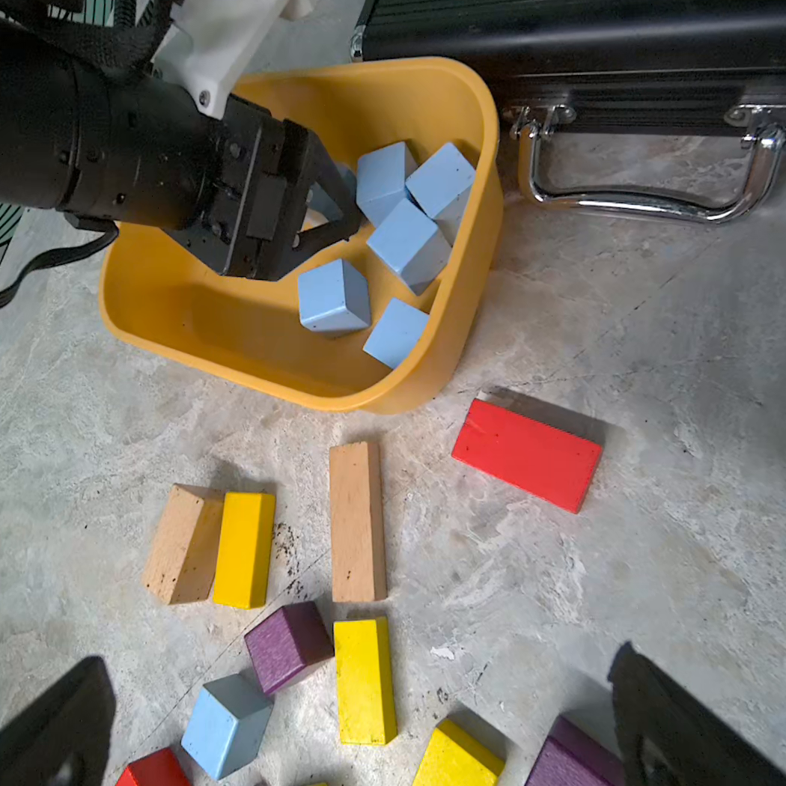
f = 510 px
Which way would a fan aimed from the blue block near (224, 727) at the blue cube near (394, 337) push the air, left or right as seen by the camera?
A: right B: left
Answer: A
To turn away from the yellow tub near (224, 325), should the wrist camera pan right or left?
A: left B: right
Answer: B
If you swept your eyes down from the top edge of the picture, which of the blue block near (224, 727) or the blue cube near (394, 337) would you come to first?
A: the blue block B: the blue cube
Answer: B
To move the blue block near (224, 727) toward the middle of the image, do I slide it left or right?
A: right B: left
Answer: A
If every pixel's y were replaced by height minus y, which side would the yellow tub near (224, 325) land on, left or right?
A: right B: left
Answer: B
